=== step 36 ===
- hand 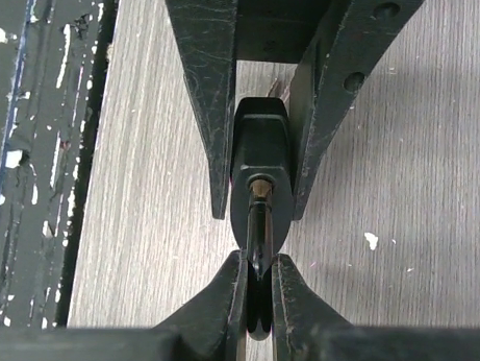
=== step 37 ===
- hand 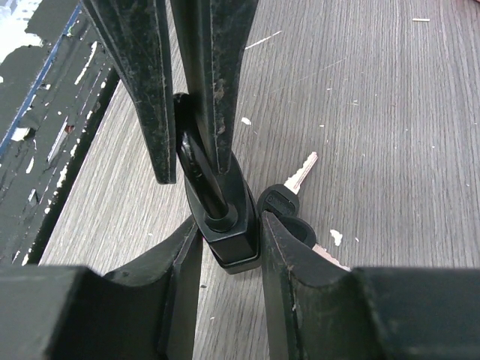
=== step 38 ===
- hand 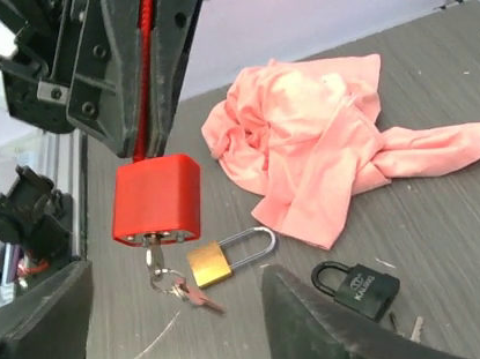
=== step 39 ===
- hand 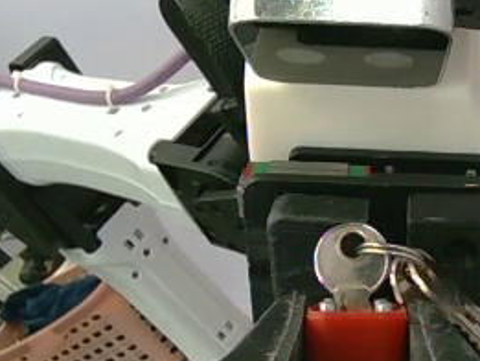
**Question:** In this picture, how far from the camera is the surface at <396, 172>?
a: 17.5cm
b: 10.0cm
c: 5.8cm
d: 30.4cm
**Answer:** a

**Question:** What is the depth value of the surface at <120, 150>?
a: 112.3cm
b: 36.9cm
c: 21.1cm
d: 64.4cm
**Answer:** b

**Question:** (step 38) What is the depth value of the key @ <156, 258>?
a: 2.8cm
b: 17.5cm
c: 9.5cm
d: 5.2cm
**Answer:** b

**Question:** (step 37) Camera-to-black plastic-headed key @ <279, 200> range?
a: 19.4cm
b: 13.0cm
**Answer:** a

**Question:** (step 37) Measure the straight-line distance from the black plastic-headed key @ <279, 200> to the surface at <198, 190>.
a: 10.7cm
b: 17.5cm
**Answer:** a

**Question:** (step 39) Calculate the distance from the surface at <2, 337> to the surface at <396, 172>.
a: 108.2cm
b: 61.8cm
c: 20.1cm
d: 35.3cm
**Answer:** a

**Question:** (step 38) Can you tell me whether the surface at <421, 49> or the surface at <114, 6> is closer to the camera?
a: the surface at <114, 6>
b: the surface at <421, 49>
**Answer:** a

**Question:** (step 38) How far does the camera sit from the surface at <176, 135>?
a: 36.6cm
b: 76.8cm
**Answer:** b

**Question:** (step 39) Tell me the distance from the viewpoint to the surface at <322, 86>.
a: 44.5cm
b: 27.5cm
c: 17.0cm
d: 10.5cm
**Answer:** c

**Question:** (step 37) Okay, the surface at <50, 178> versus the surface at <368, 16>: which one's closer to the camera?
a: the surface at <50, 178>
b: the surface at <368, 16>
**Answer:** a

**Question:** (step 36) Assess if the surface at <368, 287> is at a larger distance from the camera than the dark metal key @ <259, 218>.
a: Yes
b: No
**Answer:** a

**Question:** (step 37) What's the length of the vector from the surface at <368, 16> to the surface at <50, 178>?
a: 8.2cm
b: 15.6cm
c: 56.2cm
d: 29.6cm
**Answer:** d

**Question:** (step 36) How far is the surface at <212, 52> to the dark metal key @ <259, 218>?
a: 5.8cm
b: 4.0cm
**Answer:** a

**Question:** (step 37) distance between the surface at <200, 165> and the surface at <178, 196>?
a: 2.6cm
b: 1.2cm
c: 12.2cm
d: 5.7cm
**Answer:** c

